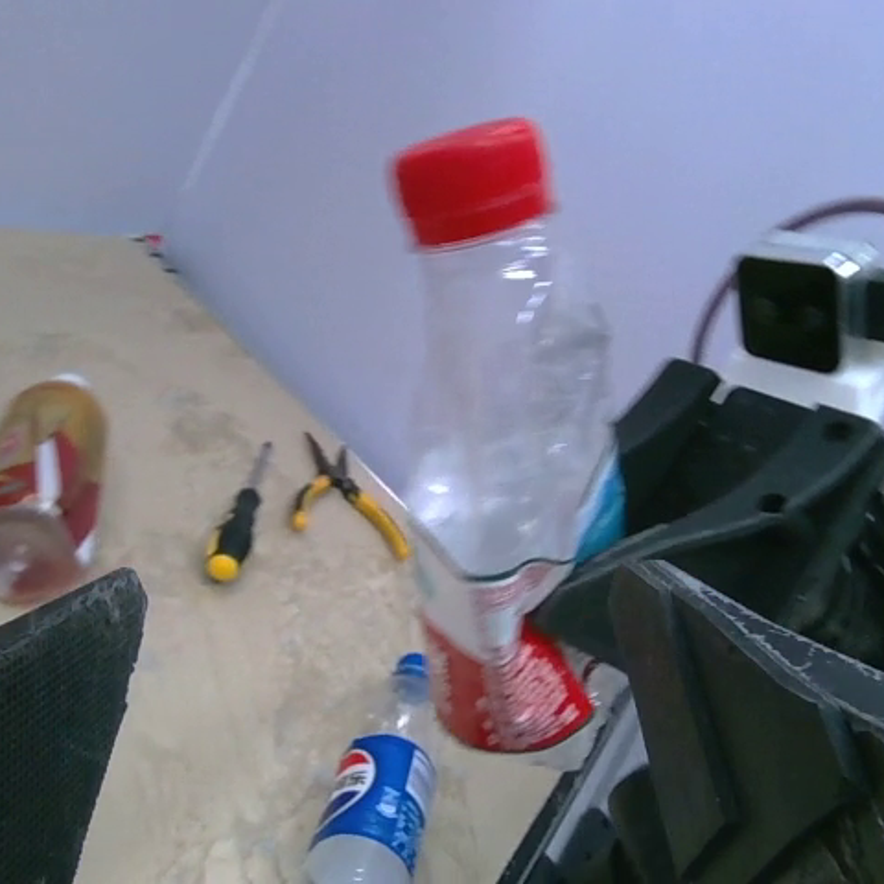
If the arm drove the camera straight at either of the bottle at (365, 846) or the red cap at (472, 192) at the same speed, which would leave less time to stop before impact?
The red cap
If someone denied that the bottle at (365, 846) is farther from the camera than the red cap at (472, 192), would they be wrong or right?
Wrong
